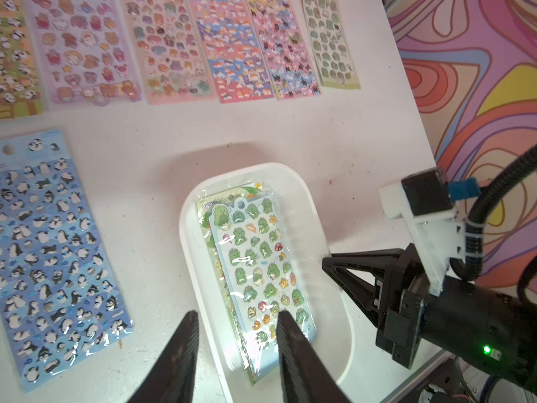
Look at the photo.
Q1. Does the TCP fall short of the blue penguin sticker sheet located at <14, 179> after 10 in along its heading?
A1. No

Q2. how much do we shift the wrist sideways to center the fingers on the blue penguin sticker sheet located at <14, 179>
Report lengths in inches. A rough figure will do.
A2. Roughly 9 in left.

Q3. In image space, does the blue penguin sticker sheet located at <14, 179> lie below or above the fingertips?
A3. In the image, the blue penguin sticker sheet located at <14, 179> is above the fingertips.

